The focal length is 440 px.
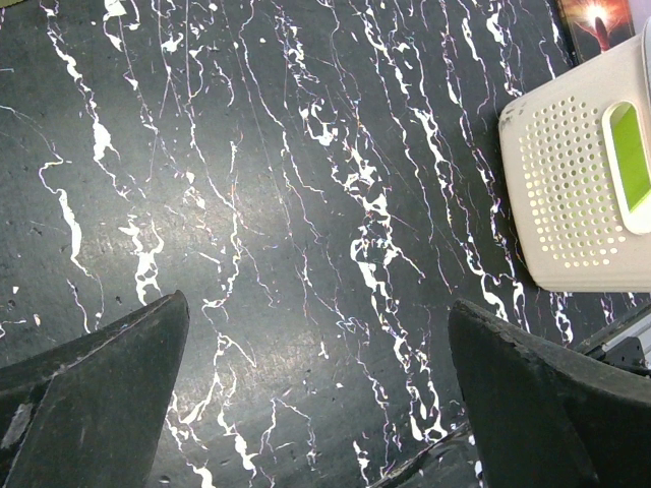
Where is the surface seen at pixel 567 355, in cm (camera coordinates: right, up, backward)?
(5.1, -2.4, -9.3)

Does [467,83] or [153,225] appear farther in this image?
[467,83]

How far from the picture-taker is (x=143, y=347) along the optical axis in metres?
0.113

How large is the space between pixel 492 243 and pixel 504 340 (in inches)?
16.85

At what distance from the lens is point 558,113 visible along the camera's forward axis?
1.469 ft

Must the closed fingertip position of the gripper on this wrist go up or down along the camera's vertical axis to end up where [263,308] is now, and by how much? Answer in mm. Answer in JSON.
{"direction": "down", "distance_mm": 33}

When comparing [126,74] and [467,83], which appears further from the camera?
[467,83]

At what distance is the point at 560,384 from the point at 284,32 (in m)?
0.405

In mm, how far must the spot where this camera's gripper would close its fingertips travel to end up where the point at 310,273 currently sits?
241

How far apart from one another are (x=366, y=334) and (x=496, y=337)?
0.309 metres

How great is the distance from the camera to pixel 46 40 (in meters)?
0.313

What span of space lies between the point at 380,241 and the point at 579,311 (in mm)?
315

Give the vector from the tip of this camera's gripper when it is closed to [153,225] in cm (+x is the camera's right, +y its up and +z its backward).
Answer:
(-12.8, 3.4, -18.3)

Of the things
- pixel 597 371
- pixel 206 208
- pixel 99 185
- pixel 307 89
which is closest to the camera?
pixel 597 371

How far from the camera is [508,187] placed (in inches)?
20.61

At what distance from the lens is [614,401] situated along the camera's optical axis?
0.210ft

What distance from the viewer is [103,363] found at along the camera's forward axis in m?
0.092

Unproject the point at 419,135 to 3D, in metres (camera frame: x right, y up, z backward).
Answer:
(0.100, 0.115, -0.470)

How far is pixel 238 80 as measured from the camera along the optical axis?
1.247 feet

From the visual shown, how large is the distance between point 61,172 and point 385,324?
297mm

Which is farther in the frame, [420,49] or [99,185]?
[420,49]

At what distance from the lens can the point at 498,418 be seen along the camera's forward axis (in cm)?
10.5

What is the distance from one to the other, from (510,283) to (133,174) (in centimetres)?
41.2

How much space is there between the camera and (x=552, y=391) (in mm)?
81

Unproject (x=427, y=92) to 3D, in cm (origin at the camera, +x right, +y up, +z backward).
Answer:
(11.2, 16.7, -48.4)

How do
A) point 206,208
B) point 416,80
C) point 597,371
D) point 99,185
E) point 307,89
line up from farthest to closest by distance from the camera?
point 416,80 > point 307,89 > point 206,208 > point 99,185 > point 597,371

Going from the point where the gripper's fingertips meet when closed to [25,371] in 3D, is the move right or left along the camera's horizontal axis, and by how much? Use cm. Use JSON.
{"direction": "left", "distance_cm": 5.4}
